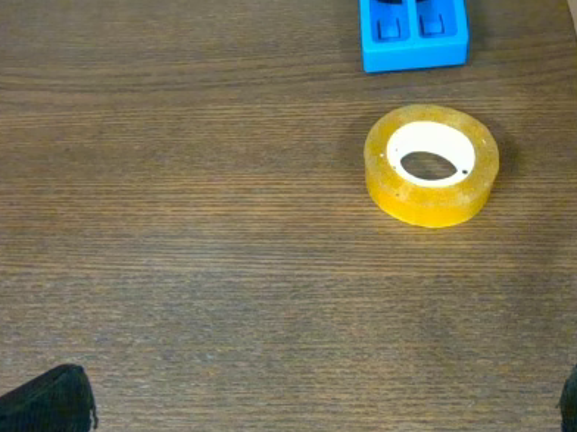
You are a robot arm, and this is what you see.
[request] Looking at the picture, what's the actual width of the yellow tape roll at (x=437, y=203)? No need to be exact. Don't use digits.
[reply] Six centimetres.
[request] For this image, determine the depth of the yellow tape roll at (x=437, y=203). No need to be exact. Don't use digits.
[reply] Nineteen centimetres.
